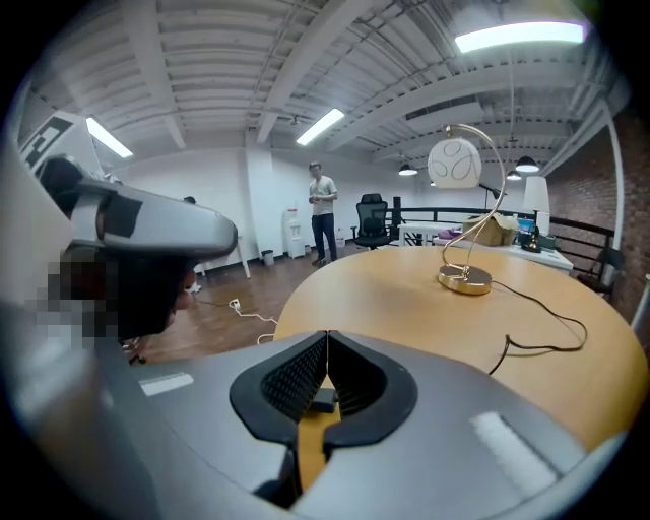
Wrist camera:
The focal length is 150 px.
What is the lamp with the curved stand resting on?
It is resting on the round wooden table.
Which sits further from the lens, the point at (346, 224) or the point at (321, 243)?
My answer is the point at (346, 224).
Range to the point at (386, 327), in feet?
Looks like 0.8 feet.
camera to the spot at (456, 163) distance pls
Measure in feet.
Somewhere near 0.8 feet.
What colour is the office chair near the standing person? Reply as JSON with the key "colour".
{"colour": "black"}
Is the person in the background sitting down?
No, they are standing.
